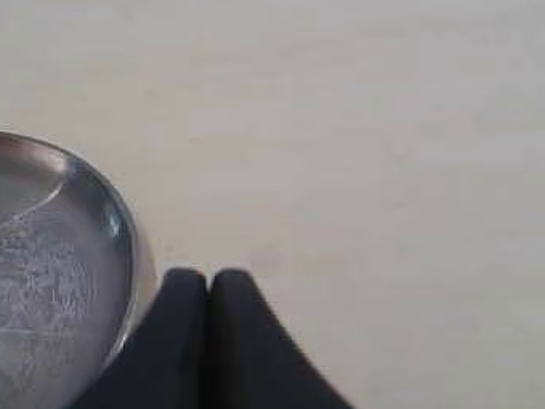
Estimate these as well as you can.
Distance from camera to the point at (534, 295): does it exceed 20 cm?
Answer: Yes.
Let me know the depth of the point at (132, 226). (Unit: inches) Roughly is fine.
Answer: 15 in.
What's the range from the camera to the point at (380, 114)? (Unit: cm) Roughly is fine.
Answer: 47 cm.
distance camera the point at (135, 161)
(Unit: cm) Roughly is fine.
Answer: 45 cm.
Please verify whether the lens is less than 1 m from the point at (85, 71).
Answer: Yes.
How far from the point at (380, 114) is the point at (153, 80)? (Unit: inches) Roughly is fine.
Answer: 6 in.
